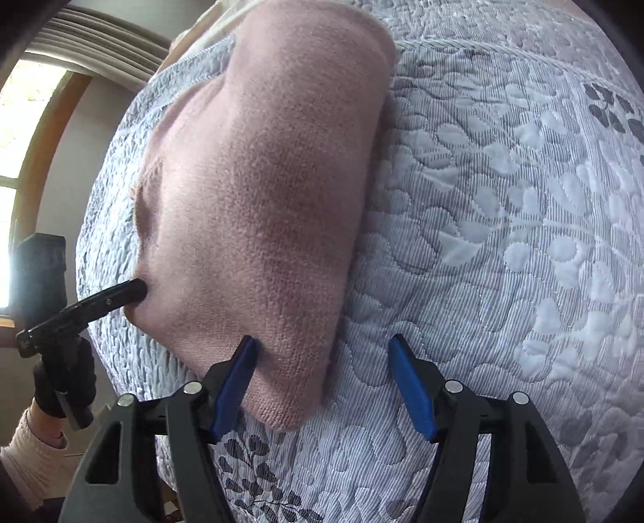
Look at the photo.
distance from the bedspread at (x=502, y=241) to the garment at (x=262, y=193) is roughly 0.123 m
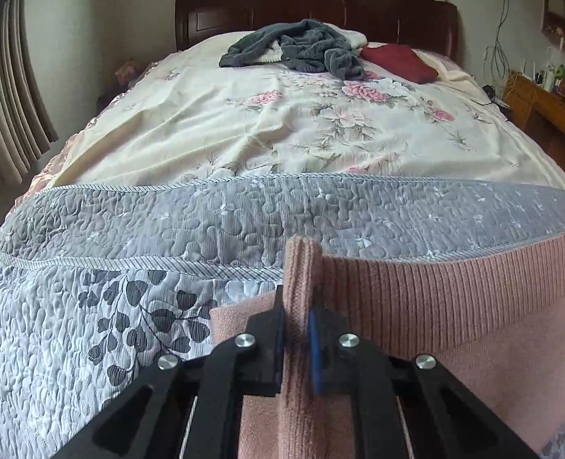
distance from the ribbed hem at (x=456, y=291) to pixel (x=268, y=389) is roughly 0.160 m
